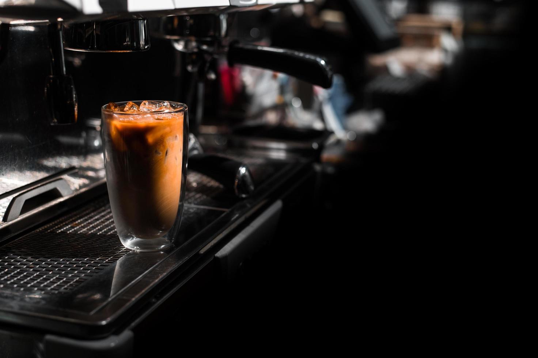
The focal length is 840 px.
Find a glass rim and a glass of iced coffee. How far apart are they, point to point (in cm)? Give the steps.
Glass rim: at (137, 113), depth ~ 75.6 cm
Glass of iced coffee: at (145, 170), depth ~ 76.8 cm
Difference across the image ~ 5.2 cm
Depth difference = 76.8 - 75.6 = 1.2 cm
Straight-line distance = sqrt(difference across the image**2 + depth difference**2) = sqrt(5.2**2 + 1.2**2) = 5.3 cm
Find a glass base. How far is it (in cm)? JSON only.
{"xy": [146, 243], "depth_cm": 80.0}
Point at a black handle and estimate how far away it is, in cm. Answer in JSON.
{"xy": [283, 62], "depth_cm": 98.0}
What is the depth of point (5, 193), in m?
0.839
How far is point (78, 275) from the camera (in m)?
0.741
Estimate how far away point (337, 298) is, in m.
1.239
